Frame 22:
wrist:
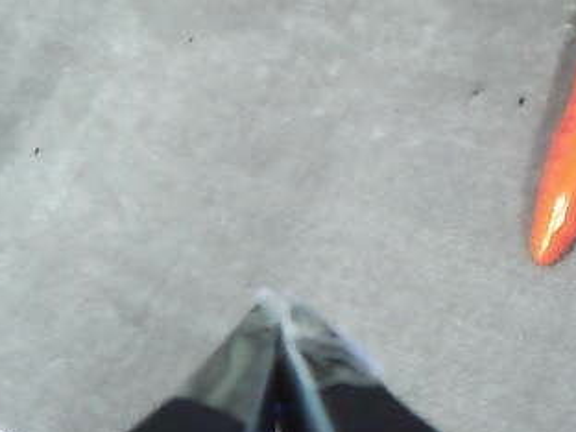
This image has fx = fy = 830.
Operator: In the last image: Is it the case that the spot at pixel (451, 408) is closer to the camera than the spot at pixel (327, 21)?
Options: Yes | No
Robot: Yes
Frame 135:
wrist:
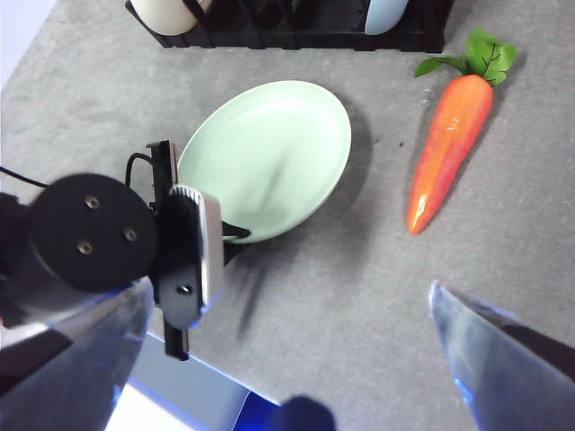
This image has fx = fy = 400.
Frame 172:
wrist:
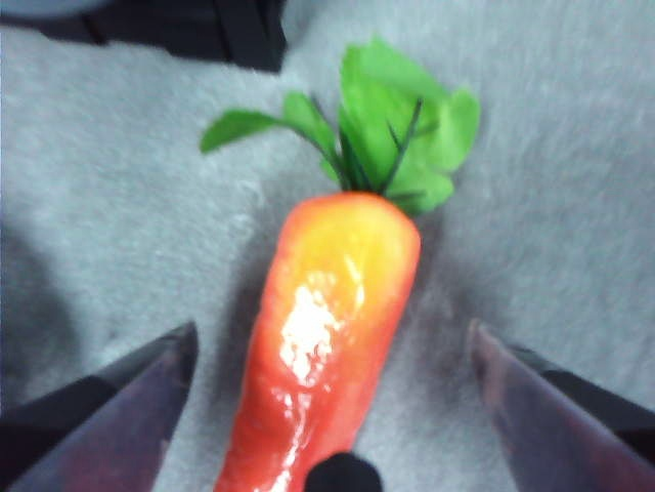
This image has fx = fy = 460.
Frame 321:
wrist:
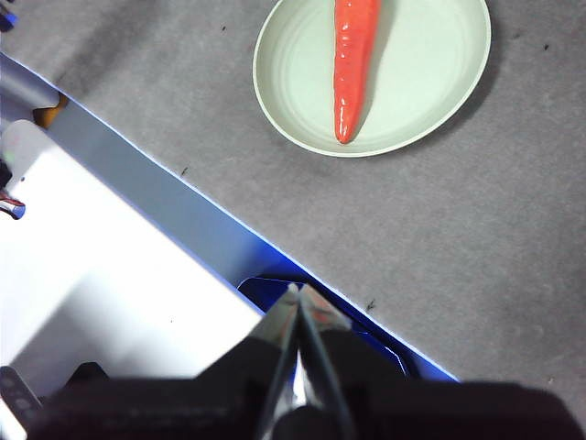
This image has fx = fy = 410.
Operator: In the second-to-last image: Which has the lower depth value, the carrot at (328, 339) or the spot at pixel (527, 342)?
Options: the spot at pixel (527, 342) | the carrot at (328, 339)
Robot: the carrot at (328, 339)
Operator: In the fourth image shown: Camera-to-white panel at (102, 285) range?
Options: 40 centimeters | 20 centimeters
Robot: 40 centimeters
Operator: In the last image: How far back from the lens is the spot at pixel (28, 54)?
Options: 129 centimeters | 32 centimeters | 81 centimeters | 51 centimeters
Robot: 51 centimeters
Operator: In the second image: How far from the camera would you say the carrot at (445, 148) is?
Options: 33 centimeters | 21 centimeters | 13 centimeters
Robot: 33 centimeters
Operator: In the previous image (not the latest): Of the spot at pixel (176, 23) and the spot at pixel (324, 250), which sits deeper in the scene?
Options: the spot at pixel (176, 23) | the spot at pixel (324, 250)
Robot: the spot at pixel (176, 23)
